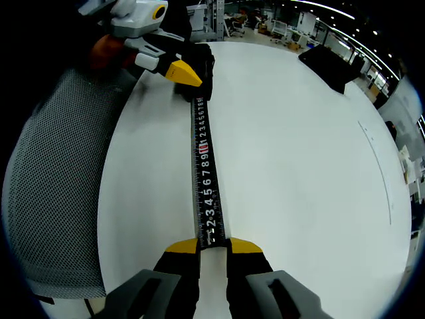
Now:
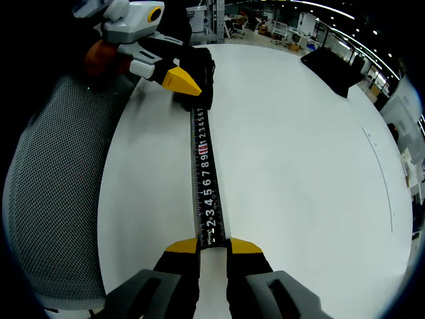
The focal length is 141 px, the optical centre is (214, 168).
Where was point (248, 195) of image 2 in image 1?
[246, 180]
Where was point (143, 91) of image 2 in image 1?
[145, 84]
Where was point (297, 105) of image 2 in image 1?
[294, 99]
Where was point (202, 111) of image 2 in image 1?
[202, 102]
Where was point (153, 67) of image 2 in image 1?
[158, 59]
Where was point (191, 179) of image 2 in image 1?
[191, 164]
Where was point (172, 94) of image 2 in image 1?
[174, 86]
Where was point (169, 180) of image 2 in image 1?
[170, 166]
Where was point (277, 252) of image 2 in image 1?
[276, 238]
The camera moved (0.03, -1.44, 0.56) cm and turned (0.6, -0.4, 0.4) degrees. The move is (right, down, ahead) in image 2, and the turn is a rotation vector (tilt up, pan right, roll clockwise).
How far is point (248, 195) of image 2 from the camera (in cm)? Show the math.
Same point in image 1: (246, 180)
Lens distortion: small
Corrected for the turn = (246, 180) rotated by (-0.6, 0.4, -0.4) degrees = (247, 181)
Disparity in y = 181 - 195 = -14 px
Pixels from centre = 181 - 168 = 13 px
Depth = (focal length · move down - pixels from centre · move ahead) / disparity = (141 · (-1.44) - 13 · 0.56) / (-14) = (-203.04 - 7.28) / (-14) = -210.32 / (-14) = 15.0 cm
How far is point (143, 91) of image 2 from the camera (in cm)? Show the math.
Same point in image 1: (145, 84)
Lens distortion: too large to triangulate
Depth by eye ≈ 23.0 cm
